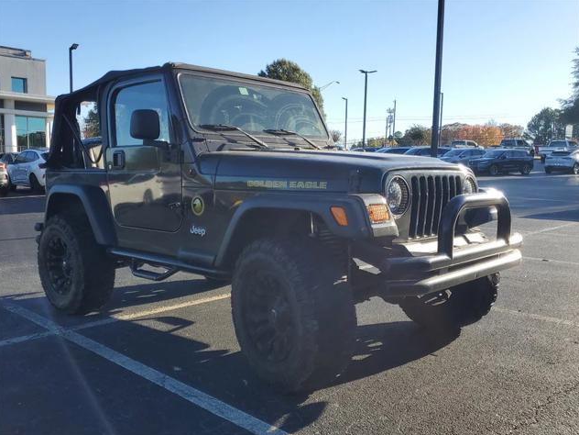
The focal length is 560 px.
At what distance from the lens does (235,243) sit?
3793 mm

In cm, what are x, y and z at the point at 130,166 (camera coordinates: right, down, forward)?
(-130, -42, 461)

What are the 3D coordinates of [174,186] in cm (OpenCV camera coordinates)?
(-86, -23, 422)

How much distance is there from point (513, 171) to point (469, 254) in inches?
1204

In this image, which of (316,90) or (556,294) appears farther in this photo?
(316,90)

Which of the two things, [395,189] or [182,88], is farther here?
[182,88]

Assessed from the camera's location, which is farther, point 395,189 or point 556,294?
point 556,294

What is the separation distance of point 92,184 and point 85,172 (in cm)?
16

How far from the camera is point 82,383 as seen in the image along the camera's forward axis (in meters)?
3.70

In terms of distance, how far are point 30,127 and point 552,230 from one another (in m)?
41.3

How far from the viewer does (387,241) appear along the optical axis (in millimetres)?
3330

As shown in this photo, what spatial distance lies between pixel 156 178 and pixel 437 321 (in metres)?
2.59

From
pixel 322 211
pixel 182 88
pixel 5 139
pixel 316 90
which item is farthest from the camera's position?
pixel 5 139

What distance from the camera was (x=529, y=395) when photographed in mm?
3483

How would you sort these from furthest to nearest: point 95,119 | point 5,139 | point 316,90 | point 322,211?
point 5,139 > point 316,90 > point 95,119 > point 322,211

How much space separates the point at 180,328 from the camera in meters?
4.89

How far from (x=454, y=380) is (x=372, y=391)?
23.6 inches

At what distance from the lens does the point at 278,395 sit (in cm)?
349

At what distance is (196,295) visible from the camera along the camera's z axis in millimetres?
6069

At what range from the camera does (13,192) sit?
20283mm

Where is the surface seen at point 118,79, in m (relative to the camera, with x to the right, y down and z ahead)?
(-1.46, -1.18, 4.80)

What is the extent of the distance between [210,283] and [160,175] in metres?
2.47

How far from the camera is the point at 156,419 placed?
3186mm
